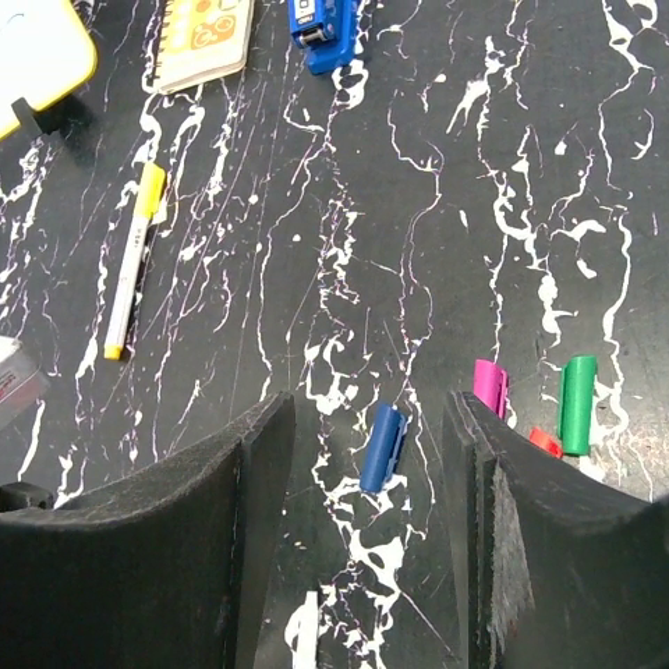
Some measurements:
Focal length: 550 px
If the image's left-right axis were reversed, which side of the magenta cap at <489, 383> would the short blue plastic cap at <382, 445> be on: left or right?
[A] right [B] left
A
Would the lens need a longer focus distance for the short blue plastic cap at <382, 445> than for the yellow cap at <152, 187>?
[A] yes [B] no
B
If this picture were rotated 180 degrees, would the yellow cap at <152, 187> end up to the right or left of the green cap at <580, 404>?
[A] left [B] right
B
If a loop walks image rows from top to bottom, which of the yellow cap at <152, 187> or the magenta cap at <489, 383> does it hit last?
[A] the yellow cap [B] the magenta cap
B
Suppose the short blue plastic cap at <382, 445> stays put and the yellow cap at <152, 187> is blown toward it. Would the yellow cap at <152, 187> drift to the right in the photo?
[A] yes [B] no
A
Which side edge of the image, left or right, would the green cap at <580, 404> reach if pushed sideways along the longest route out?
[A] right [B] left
B
